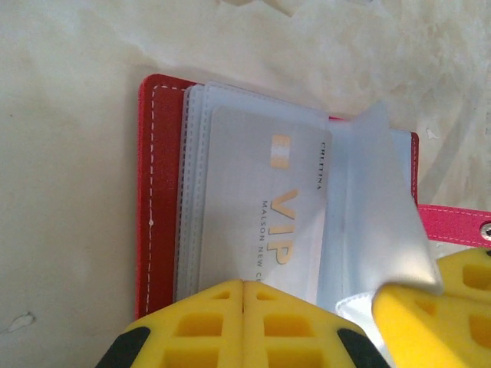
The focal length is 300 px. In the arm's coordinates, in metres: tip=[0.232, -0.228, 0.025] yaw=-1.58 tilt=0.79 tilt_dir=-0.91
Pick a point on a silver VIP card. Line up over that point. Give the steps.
Silver VIP card: at (268, 207)
Going straight down, the gripper lands at: (220, 286)
Offset right in the image: about 0.009 m
Offset up in the image: about 0.027 m
Image right, in the arm's axes = (cos(yaw), sin(yaw)) = (cos(-1.58), sin(-1.58)) = (-0.009, -1.000)
Image up, in the arm's axes = (-sin(yaw), cos(yaw)) = (1.000, -0.009)
Move = offset right * image right + offset up * image up = 0.009 * (-0.009, -1.000) + 0.027 * (1.000, -0.009) = (0.027, -0.009) m
Target = tip + move = (0.232, -0.228) + (0.027, -0.009) = (0.259, -0.237) m
Distance to move = sqrt(0.027^2 + (-0.009)^2) = 0.028 m
Already lined up (within 0.02 m)? 0.028 >= 0.02, so no
